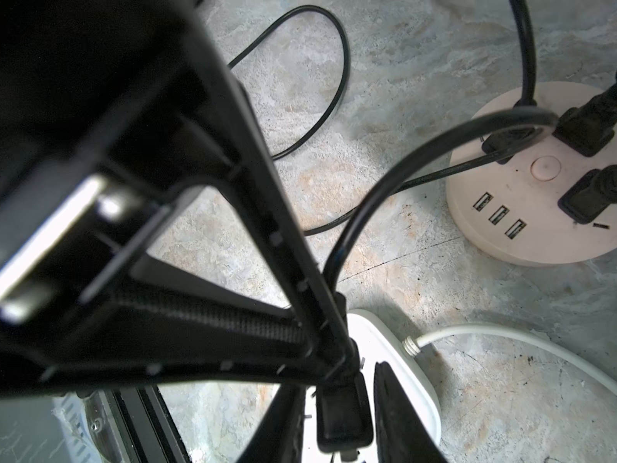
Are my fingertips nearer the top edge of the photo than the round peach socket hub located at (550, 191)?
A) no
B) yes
A
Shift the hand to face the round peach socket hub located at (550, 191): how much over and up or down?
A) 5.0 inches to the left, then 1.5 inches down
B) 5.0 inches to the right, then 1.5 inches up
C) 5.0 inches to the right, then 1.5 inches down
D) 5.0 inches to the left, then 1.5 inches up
B
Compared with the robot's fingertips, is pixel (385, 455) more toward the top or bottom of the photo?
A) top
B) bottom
B
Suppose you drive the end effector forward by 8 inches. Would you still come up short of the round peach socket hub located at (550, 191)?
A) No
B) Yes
A
